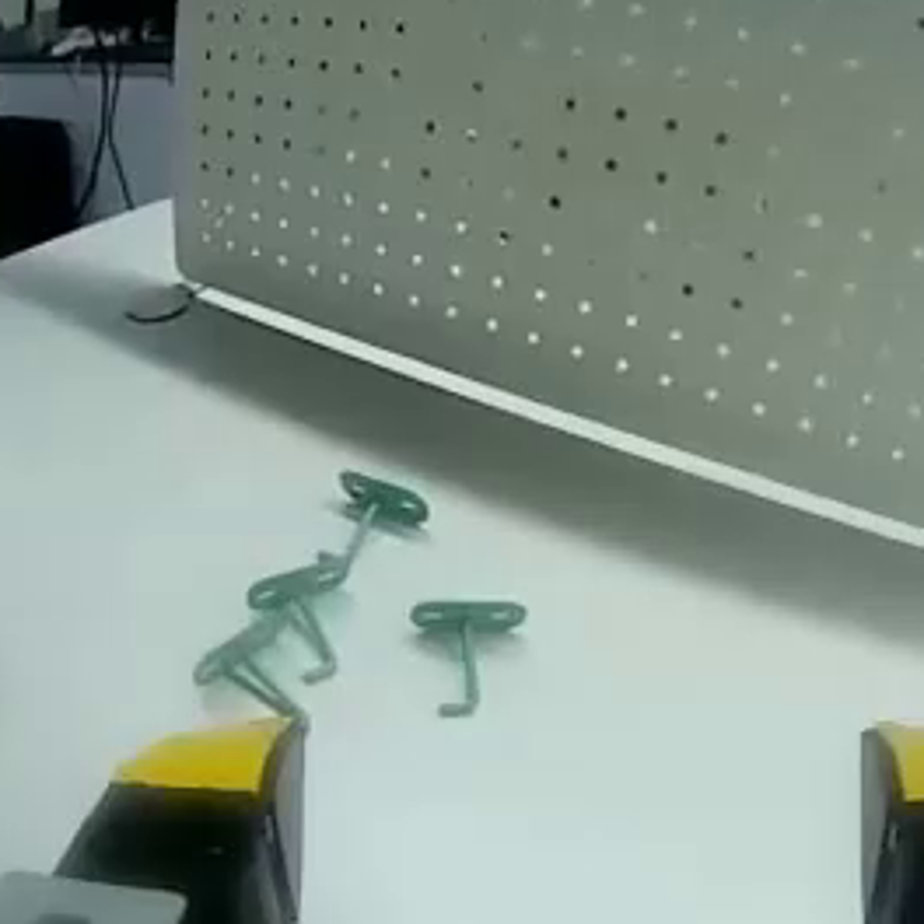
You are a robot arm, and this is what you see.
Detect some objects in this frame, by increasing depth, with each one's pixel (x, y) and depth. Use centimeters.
- green metal hook: [232, 659], 23.8 cm
- green metal hook: [288, 593], 26.6 cm
- green metal hook: [463, 621], 27.7 cm
- green metal hook: [372, 498], 32.7 cm

